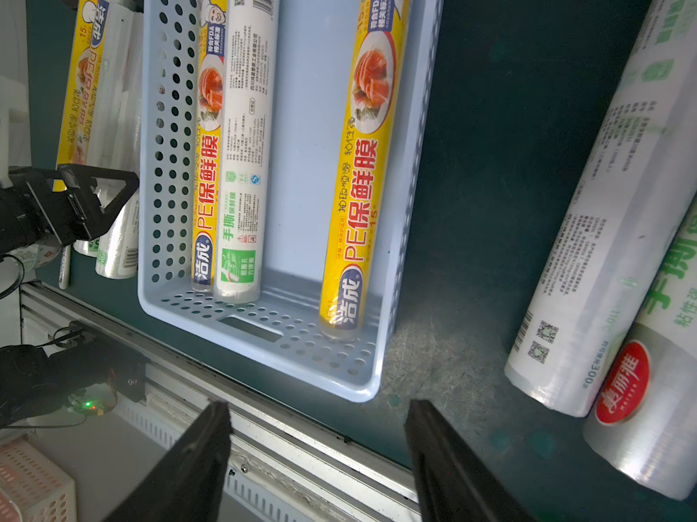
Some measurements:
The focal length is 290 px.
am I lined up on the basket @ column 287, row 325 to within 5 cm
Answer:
No.
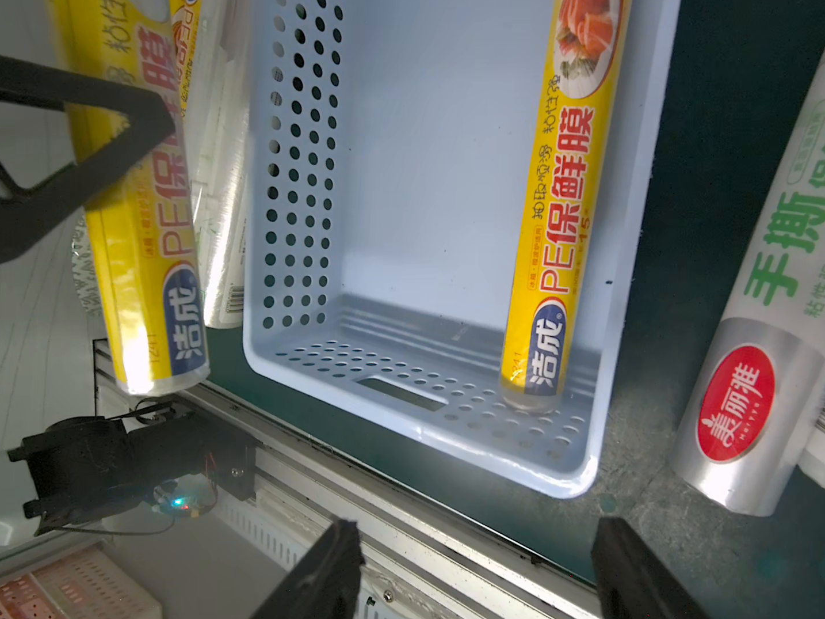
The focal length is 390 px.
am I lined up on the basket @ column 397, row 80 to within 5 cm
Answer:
No.
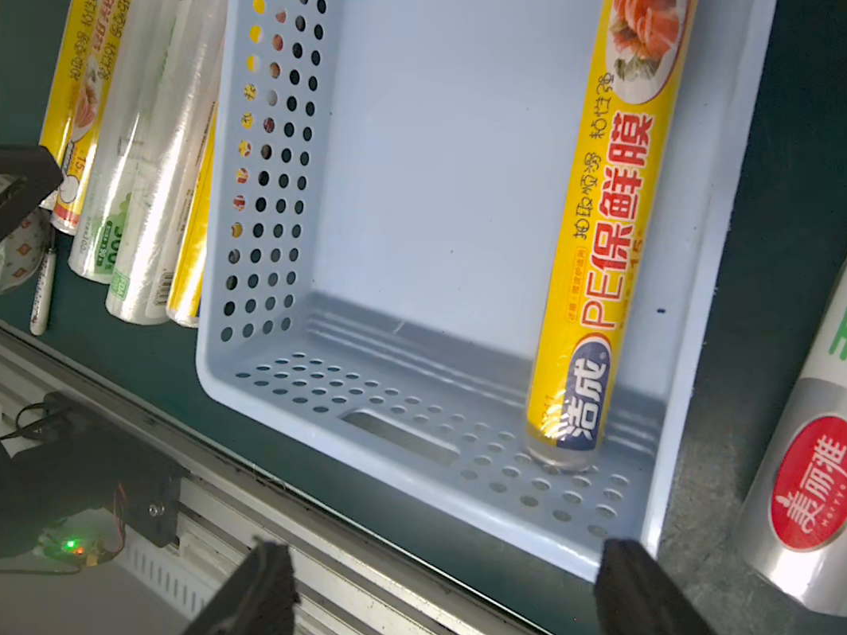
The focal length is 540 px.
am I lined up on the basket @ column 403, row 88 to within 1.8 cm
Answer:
No.
